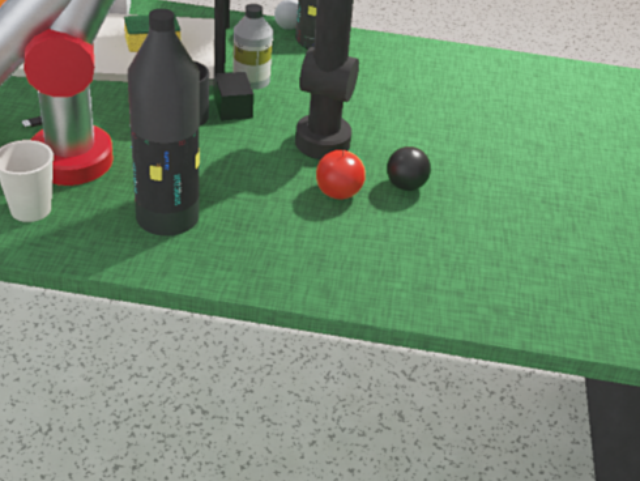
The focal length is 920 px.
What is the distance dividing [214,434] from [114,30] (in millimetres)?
879

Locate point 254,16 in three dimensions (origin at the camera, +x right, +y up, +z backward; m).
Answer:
(-0.107, 0.365, -1.481)

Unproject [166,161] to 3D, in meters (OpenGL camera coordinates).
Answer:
(-0.196, 0.101, -1.172)

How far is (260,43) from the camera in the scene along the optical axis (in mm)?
1498

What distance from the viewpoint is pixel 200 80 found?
1.465 m

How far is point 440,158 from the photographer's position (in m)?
1.444

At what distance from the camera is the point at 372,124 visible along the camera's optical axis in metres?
1.501

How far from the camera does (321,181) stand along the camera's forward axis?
1.314 m

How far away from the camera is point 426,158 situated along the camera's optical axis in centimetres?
134.1

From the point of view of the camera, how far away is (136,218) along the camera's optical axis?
1270 mm

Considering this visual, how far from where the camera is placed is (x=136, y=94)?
1.118 m

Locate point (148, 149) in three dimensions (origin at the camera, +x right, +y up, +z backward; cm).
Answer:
(-21.8, 11.5, -116.3)

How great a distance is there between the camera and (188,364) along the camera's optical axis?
213.1 centimetres
